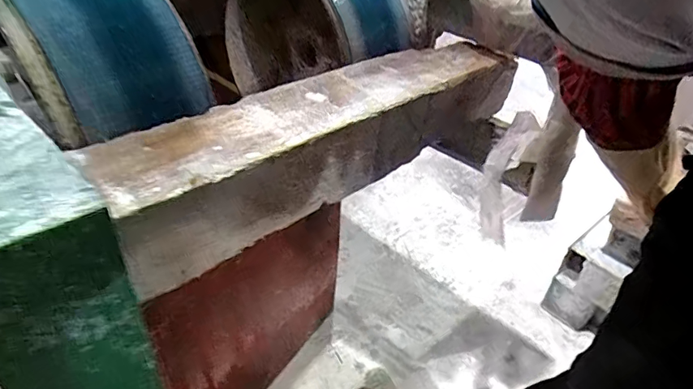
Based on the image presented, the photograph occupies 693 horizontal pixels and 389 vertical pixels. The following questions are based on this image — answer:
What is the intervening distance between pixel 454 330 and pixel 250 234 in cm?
76.3

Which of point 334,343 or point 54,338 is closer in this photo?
point 54,338

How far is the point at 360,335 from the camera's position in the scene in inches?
40.21

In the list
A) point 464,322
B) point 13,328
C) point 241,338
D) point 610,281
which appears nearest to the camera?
point 13,328

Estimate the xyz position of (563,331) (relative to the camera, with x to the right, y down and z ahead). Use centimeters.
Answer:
(47.5, 30.1, 104.1)

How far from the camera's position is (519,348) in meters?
1.019

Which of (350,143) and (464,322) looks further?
(464,322)

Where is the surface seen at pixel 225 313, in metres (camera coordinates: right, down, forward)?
(-0.174, 0.172, 0.689)

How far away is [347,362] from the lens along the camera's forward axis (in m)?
0.960

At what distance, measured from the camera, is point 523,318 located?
3.561ft

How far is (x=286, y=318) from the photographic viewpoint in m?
0.875

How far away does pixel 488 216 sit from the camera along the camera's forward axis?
633 mm

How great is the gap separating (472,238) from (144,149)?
1.054 m

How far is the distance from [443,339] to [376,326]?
5.78 inches

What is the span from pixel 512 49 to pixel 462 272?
70.9 centimetres

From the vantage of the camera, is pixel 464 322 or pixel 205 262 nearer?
pixel 205 262

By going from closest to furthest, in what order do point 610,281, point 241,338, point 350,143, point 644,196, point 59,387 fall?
point 59,387, point 350,143, point 644,196, point 241,338, point 610,281

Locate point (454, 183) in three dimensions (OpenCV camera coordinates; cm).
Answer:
(33.1, -3.4, 146.7)

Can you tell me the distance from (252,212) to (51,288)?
21.8 cm

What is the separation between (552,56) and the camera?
0.563 m

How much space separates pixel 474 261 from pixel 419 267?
143 mm

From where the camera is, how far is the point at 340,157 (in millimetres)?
454

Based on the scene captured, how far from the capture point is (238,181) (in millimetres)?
369
